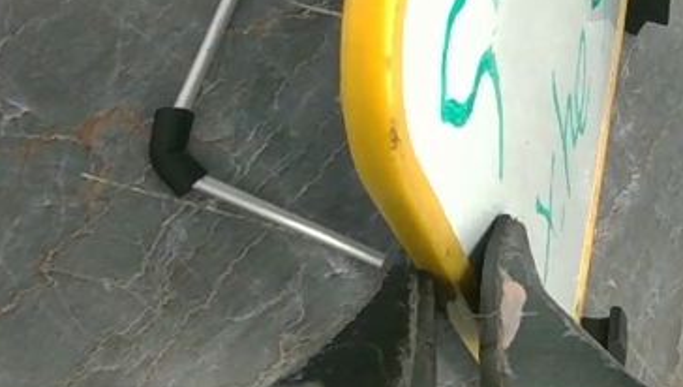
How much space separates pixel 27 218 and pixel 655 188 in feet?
0.771

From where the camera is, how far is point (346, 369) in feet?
0.283

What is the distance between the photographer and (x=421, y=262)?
11.8 cm

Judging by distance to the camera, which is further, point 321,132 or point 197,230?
point 321,132

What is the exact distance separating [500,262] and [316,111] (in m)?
0.159

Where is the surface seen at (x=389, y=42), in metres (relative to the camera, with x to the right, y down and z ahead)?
(0.006, -0.019, 0.101)

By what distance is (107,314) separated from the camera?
230 mm

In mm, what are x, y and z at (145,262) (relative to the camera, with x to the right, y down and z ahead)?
(-53, 18, 237)

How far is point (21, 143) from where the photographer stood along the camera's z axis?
0.232 m

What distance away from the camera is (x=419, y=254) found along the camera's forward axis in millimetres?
117

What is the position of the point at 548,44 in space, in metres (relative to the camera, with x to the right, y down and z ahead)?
(0.047, -0.034, 0.178)

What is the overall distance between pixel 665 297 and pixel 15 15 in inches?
9.86

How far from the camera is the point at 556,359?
0.085m

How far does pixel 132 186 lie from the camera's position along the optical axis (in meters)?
0.240

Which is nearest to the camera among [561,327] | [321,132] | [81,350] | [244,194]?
[561,327]

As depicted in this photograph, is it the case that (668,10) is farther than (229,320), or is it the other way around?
(668,10)

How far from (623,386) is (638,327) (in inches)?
9.80

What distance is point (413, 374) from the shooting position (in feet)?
0.277

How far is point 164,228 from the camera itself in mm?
241

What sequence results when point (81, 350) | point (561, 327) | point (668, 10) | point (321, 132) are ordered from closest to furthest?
point (561, 327) → point (81, 350) → point (321, 132) → point (668, 10)

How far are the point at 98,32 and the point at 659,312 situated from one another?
0.228 metres

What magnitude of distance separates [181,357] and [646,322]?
0.178 meters

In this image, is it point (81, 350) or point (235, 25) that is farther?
point (235, 25)
